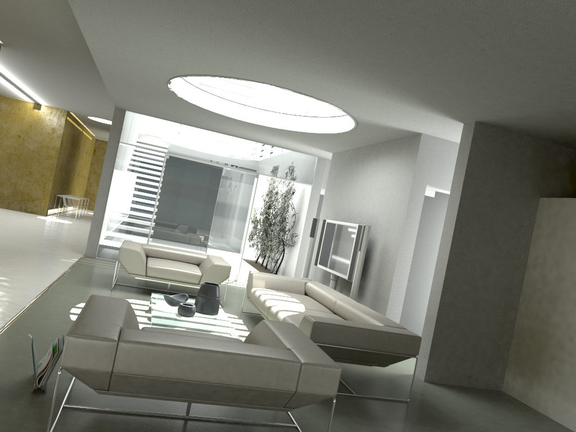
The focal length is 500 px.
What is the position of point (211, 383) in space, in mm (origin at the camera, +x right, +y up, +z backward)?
(-402, -886, -2633)

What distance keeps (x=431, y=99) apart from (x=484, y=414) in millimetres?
2868

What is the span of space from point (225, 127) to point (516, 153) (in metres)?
5.00

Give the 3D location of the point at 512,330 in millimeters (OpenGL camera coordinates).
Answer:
(2393, -1219, -5313)

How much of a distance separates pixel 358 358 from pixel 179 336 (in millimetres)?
2015

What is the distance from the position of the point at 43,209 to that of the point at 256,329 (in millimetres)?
13672

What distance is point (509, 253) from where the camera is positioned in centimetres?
526

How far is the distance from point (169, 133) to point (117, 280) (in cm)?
318

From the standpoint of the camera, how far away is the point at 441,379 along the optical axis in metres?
5.11

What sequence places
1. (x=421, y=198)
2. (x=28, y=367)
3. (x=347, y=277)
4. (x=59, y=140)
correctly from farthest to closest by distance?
(x=59, y=140)
(x=347, y=277)
(x=421, y=198)
(x=28, y=367)

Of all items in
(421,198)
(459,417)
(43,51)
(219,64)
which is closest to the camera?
(459,417)

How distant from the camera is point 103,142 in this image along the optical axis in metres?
23.0

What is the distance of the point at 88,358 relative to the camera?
8.06ft

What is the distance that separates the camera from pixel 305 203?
33.1 ft

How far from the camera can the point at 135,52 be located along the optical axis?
199 inches

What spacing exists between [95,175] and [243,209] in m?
15.8

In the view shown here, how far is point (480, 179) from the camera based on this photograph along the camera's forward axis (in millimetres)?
5128

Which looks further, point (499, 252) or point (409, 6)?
point (499, 252)

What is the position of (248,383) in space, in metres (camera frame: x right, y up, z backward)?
(-0.21, -0.90, -2.68)

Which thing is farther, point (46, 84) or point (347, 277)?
point (46, 84)

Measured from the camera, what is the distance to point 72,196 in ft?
60.4

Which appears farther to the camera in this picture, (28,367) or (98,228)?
(98,228)

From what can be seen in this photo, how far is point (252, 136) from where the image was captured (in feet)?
29.7
